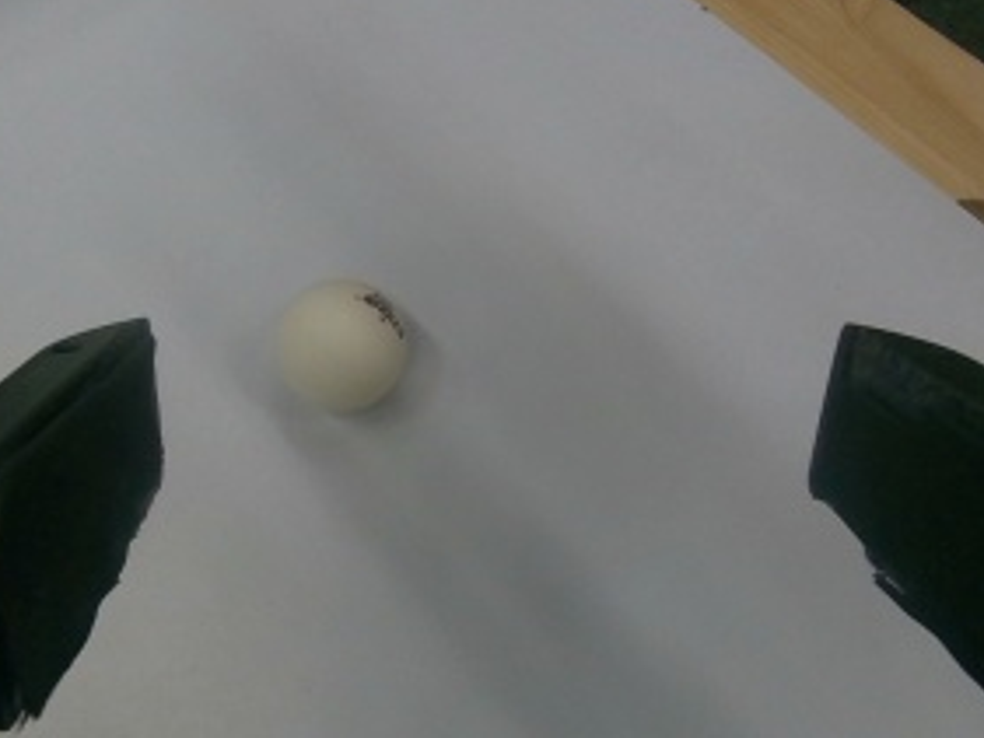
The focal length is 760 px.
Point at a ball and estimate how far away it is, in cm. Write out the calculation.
Position in the image: (344, 348)
Edge pixels: (278, 348), (411, 348)
Size in pixels = 411 - 278 = 133 px
True size ≈ 3.9 cm
Depth = focal length * true size / size in pixels = 760 * 3.9 / 133 = 22.3 cm
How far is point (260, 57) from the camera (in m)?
0.298
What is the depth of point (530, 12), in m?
0.318
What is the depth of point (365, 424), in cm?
24.8
